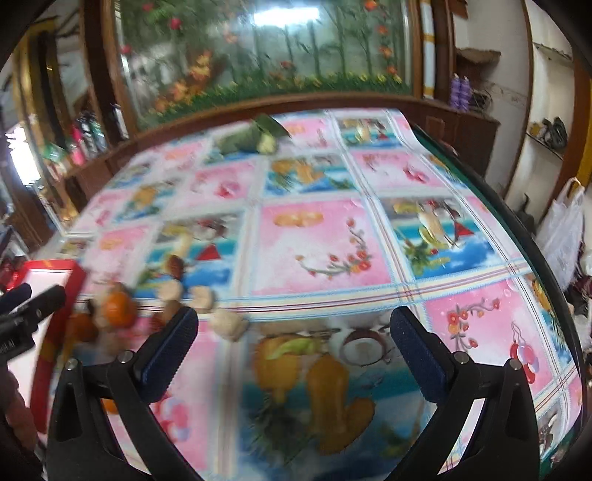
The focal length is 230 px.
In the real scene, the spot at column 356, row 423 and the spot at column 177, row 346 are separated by 5 in, point to point.
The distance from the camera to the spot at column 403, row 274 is 7 in.
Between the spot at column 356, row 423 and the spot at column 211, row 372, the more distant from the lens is the spot at column 211, row 372.
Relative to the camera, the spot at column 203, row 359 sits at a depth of 6 in.
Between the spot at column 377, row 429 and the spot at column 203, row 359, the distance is 5 in.
